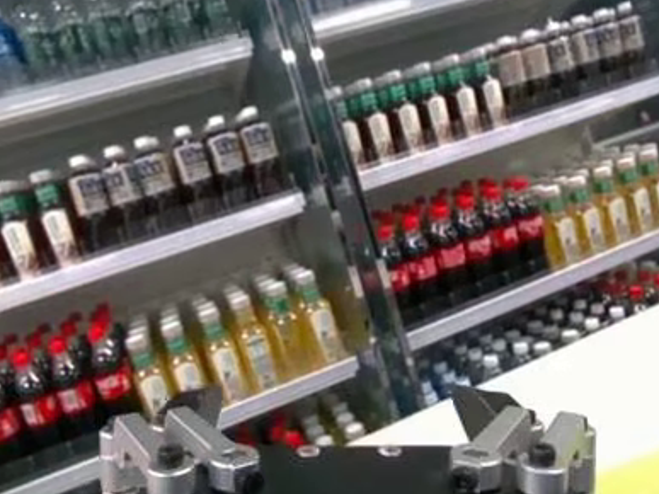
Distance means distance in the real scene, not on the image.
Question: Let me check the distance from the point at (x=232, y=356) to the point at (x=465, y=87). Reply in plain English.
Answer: Around 78 cm.

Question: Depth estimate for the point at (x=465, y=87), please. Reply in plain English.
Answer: That's 128 cm.

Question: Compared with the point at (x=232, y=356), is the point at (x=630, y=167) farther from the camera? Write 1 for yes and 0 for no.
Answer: 1

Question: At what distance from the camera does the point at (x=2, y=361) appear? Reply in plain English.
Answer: I'd estimate 106 cm.

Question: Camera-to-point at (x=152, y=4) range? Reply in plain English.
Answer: It's 111 cm away.

